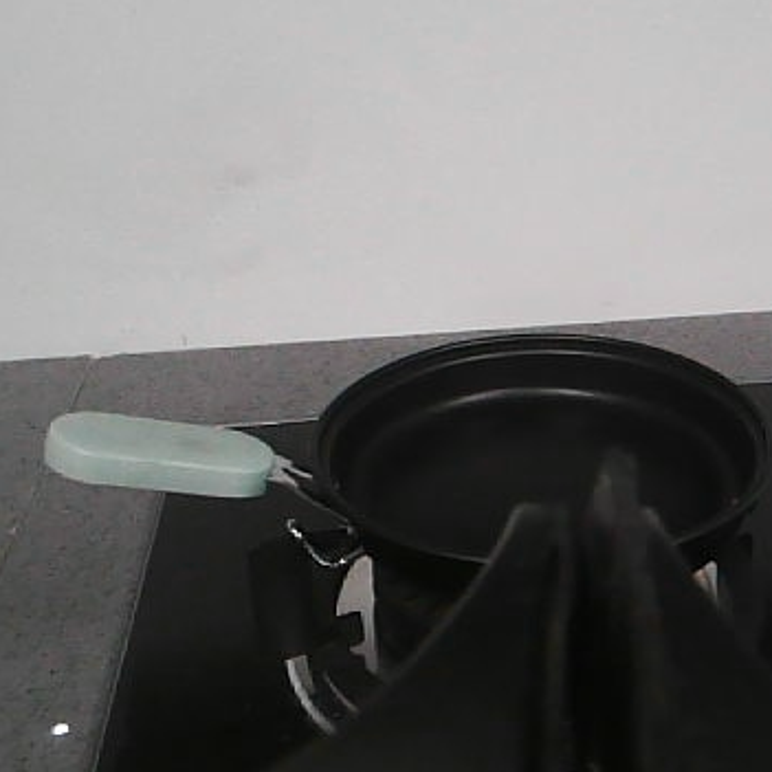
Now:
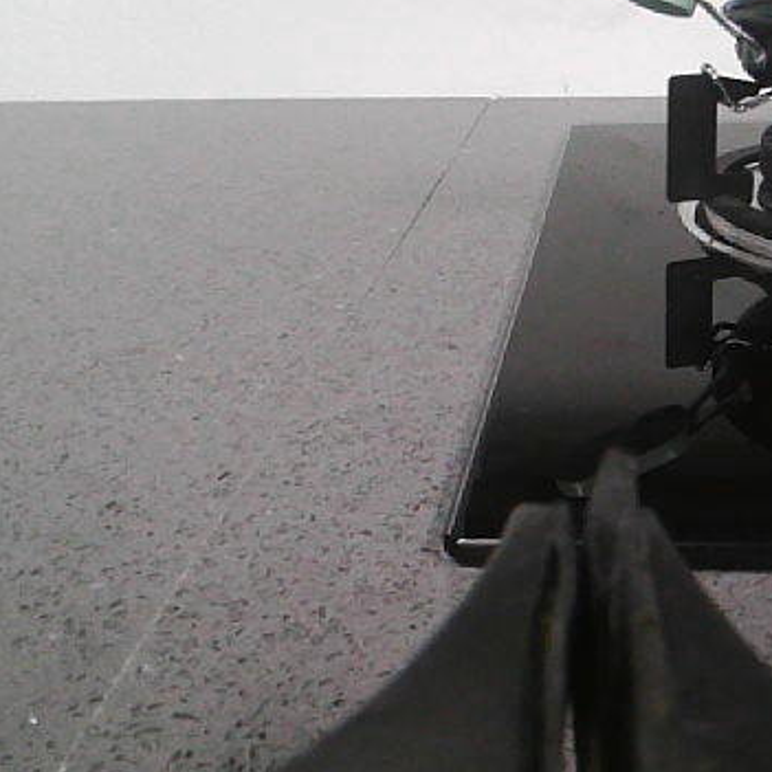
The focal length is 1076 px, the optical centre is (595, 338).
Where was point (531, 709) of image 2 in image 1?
on the gripper
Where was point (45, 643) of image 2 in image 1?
out of view
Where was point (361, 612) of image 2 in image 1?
out of view
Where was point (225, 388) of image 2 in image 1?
out of view
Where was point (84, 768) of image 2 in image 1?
out of view
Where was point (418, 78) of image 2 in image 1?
out of view
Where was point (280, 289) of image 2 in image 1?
out of view
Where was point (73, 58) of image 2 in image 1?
out of view
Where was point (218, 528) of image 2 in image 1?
out of view
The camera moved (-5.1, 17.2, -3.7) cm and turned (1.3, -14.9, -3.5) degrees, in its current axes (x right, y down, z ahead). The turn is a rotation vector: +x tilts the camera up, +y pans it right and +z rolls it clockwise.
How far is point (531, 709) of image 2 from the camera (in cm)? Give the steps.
In image 1: it moves with the camera, so can't triangulate
Estimated depth ≈ 7.6 cm
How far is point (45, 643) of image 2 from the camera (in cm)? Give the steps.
In image 1: out of view, so can't triangulate
Estimated depth ≈ 22.9 cm
